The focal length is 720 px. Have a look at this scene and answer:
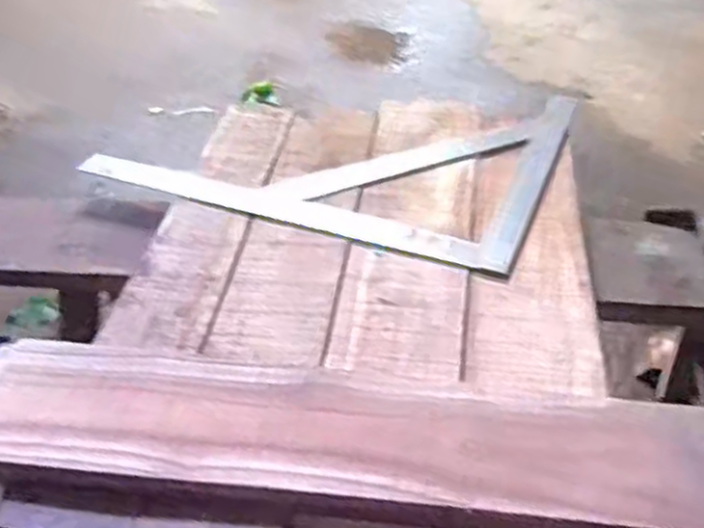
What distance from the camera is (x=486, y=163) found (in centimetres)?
95.6

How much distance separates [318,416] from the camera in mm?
629

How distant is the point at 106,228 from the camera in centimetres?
102.5

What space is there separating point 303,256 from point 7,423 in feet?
1.157

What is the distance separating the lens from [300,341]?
0.745 m

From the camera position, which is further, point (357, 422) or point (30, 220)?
point (30, 220)

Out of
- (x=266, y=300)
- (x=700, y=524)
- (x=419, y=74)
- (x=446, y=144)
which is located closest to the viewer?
(x=700, y=524)

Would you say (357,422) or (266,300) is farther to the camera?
(266,300)

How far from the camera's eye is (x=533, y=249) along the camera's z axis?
32.47 inches

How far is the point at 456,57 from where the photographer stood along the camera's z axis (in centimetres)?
230.0

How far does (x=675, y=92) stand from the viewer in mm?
2039

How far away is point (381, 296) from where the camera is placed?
781 millimetres

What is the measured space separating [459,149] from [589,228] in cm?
20.3

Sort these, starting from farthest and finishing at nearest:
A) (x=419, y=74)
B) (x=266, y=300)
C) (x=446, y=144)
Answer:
(x=419, y=74), (x=446, y=144), (x=266, y=300)

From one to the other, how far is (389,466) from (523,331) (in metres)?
0.227

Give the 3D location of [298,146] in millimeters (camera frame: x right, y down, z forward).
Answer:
(-75, -164, 1008)

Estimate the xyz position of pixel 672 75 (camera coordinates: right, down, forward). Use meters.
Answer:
(0.940, -0.553, 2.107)

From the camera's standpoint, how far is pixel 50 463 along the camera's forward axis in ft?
1.984

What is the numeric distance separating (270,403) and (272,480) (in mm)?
76

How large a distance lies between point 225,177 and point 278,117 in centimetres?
16.1

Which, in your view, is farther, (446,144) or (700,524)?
(446,144)

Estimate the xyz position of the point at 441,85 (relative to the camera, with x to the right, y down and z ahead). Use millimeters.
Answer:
(267, -535, 2150)

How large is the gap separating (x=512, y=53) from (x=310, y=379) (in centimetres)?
185.3
